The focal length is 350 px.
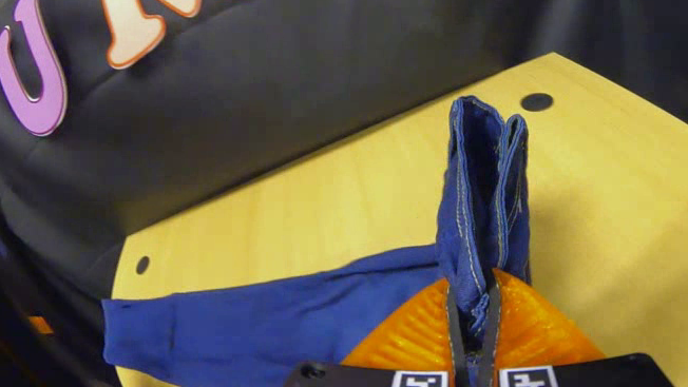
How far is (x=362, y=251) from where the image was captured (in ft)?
1.101

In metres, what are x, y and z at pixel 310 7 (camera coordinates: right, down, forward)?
(-0.065, -0.270, 0.394)

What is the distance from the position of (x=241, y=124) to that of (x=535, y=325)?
0.509 metres

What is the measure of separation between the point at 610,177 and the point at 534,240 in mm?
107

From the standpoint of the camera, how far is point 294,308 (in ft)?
1.014

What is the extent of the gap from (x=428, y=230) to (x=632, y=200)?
191 mm

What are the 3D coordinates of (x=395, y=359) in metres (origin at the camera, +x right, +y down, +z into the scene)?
(0.009, 0.052, 0.083)

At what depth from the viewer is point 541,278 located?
0.722ft

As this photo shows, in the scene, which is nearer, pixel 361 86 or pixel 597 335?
pixel 597 335

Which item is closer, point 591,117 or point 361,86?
point 591,117

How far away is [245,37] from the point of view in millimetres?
414

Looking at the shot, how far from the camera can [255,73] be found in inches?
18.02

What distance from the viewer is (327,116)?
0.512m

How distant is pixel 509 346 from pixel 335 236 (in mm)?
296

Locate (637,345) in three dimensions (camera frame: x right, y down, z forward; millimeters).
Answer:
(170, 131, 140)

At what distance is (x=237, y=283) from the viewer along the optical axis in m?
0.389

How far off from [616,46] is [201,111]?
78.1 cm

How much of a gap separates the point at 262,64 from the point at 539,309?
0.471 meters

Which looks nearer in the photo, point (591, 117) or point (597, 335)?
point (597, 335)

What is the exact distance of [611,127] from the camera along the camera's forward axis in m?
0.279

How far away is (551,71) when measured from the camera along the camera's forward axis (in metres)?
0.416
